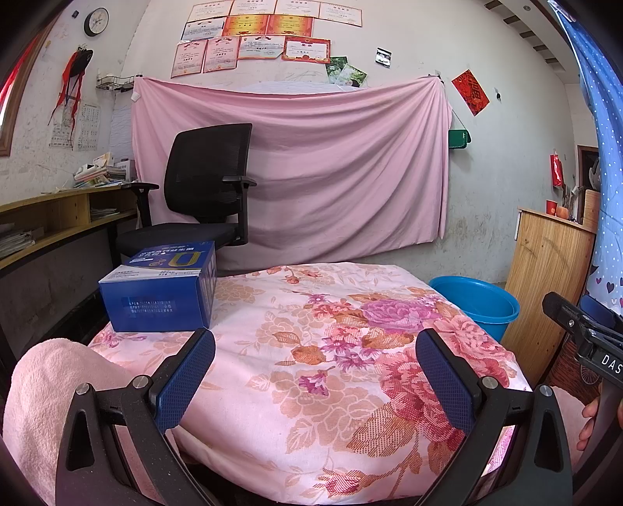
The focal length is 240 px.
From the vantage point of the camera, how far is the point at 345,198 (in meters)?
1.27

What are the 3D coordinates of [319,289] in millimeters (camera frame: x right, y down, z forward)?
(12, 49, 433)

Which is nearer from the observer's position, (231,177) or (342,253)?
(231,177)

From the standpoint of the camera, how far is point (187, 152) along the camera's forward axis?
3.236 feet

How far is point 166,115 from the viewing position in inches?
36.51

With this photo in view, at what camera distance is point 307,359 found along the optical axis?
232mm

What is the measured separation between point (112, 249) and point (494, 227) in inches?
109.71

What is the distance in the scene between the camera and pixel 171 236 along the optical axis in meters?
0.75

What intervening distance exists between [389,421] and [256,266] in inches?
47.20

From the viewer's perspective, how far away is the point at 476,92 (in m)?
1.19

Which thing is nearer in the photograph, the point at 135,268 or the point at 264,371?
the point at 264,371

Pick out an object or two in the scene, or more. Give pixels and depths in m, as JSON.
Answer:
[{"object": "pink sheet", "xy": [331, 167], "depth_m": 1.193}]

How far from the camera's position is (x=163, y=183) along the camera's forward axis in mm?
1004

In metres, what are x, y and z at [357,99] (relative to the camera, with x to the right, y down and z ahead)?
(0.256, -0.920, 1.109)

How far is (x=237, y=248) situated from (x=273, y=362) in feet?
3.58

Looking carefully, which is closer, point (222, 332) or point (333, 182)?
point (222, 332)

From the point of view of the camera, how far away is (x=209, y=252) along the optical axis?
1.155 ft

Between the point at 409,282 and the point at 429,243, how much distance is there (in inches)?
47.02
